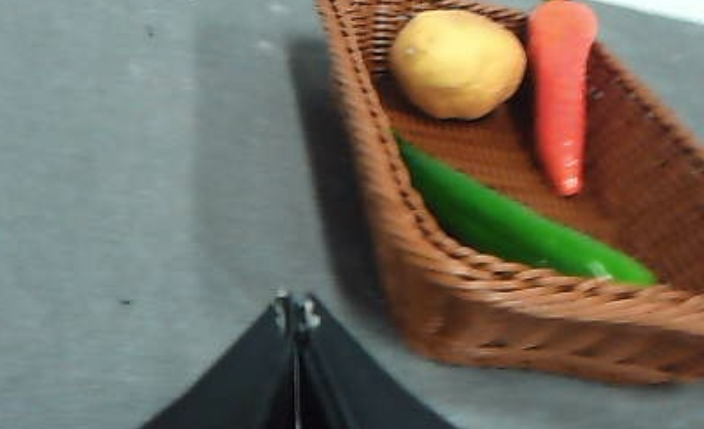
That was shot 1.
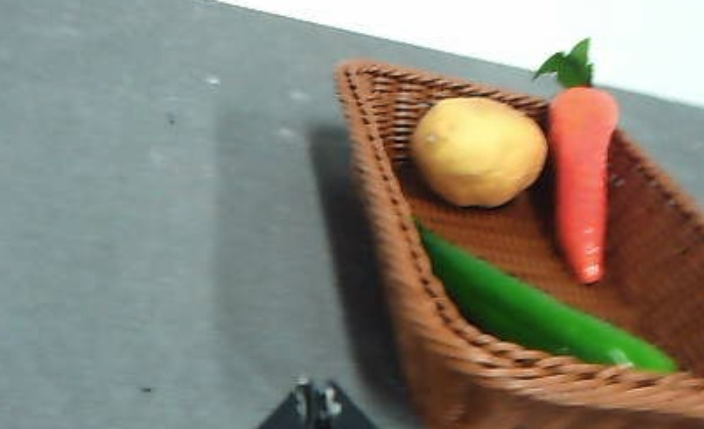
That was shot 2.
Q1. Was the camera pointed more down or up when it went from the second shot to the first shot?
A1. down

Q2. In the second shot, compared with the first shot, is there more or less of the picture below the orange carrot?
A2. less

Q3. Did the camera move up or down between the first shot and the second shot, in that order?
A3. up

